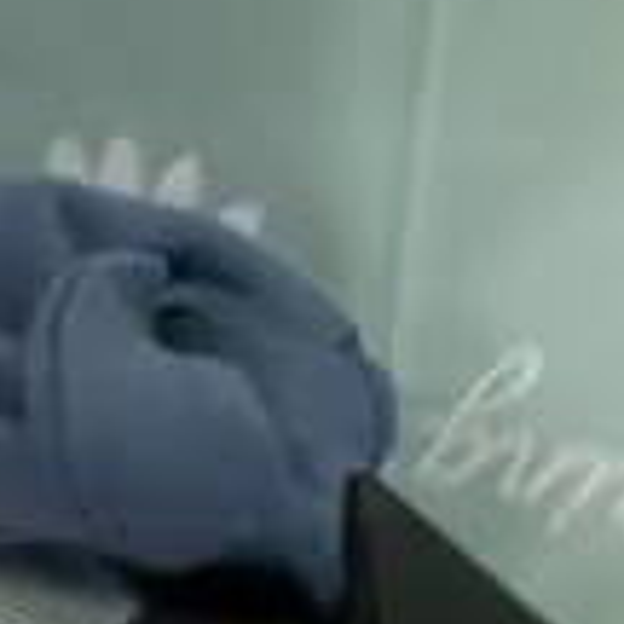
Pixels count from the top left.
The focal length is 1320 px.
the depth at pixel (499,355)? Give it in millimetres.
338 millimeters

Tell me the distance from the viewpoint to pixel (499,14). Give it in millimetres.
327 millimeters

Could you estimate how far pixel (72,43) is from the camera? Give it in millimetres.
375 millimeters

What's the length of the vector from pixel (522,424) to pixel (499,355)? Give it in millimetres.
18 millimeters

depth of pixel (522,424)
Give it in millimetres.
336 millimeters

How far from the camera would you say pixel (112,101) is? Give it in millimetres.
373 millimeters

How far is pixel (320,118) to pixel (326,141)? Give it in millimetres.
6 millimeters

